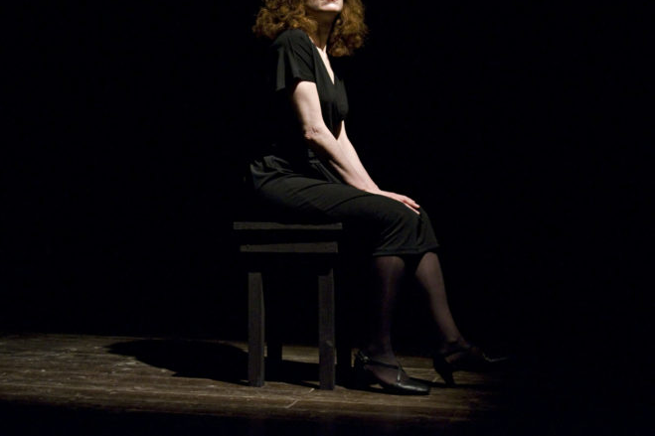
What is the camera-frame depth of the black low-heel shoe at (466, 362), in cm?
333.5
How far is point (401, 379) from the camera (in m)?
3.223
